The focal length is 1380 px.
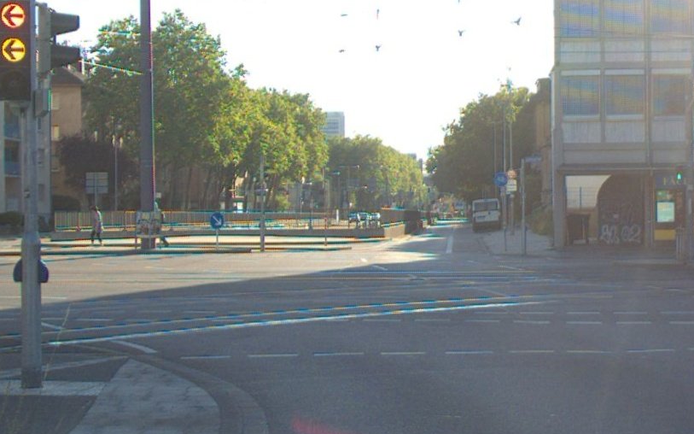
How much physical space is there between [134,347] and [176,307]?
6.98m

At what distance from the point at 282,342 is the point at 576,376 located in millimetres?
4367

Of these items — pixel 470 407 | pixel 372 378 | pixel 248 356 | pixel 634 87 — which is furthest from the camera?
pixel 634 87

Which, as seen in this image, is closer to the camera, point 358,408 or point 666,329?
point 358,408

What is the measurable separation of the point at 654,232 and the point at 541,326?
123ft

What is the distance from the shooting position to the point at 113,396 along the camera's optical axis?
37.2 ft

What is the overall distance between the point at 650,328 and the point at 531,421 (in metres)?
7.82

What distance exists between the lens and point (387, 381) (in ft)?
40.3

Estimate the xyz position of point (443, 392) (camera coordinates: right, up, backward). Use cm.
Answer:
(82, -141, -1162)

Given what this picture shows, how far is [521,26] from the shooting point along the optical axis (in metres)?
29.0

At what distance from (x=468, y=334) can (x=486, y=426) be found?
23.3 feet

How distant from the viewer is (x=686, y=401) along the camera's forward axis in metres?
10.9

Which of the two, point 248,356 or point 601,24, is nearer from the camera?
point 248,356

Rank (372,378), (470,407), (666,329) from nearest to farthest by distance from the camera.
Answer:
(470,407), (372,378), (666,329)

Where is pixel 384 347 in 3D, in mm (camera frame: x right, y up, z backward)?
(426, -1389, -15505)

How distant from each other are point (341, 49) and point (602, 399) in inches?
1019

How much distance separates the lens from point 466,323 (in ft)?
59.8

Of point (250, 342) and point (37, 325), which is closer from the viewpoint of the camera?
point (250, 342)

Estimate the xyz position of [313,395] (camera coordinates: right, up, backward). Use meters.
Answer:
(-0.27, -1.41, -11.50)

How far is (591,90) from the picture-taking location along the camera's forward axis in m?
54.6

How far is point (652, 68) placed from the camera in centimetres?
5407

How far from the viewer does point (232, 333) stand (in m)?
17.3

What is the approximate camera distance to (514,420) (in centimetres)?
1003
